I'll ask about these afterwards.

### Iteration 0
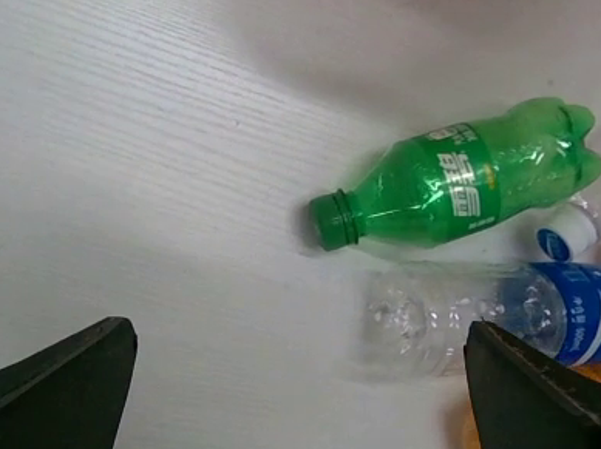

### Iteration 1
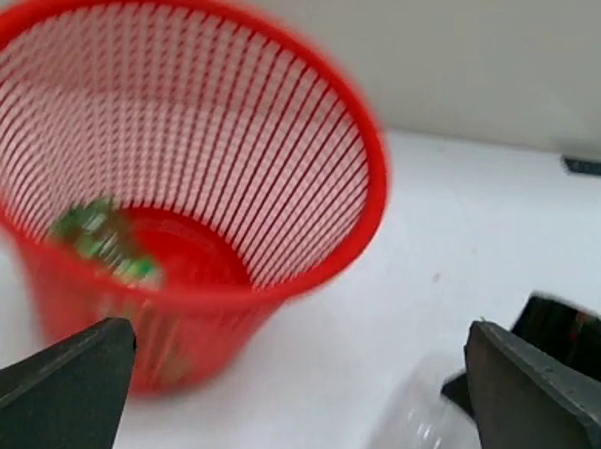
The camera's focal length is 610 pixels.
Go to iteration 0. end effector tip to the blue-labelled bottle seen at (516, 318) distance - 24.9 cm
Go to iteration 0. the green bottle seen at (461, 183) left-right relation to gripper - right
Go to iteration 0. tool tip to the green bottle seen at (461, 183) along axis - 14.4 cm
